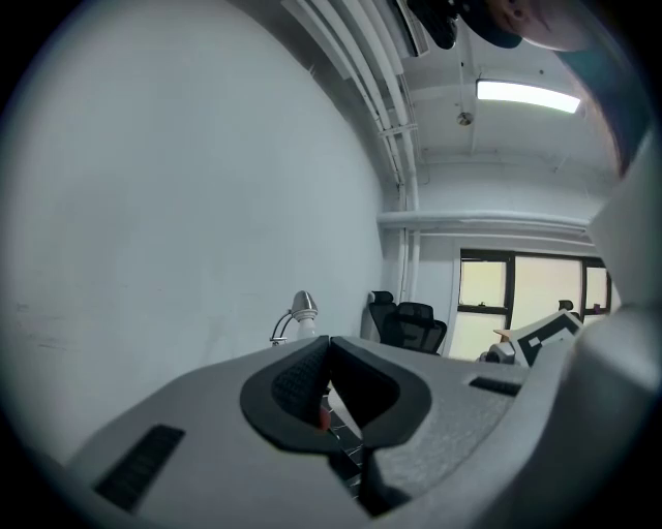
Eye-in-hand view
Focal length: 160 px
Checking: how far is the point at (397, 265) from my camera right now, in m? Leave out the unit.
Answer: 2.346
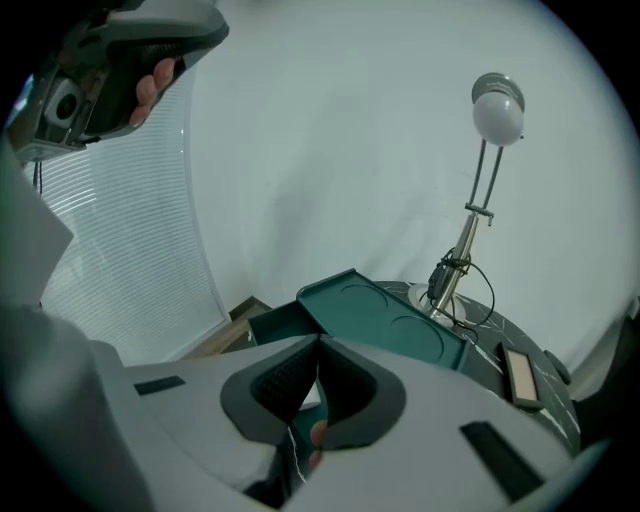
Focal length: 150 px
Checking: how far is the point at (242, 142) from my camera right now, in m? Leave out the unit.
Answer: 0.689
